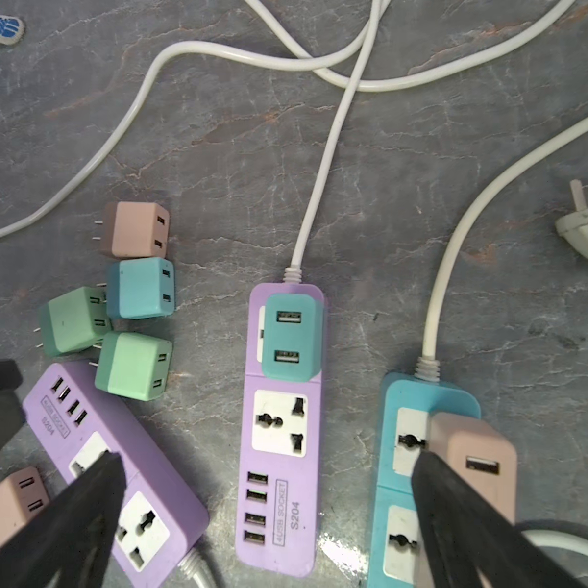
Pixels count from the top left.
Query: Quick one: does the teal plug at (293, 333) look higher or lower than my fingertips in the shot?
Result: higher
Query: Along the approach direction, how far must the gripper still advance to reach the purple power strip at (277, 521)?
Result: 0.053 meters
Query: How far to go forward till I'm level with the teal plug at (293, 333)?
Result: 0.073 meters
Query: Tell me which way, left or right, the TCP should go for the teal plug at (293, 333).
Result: right
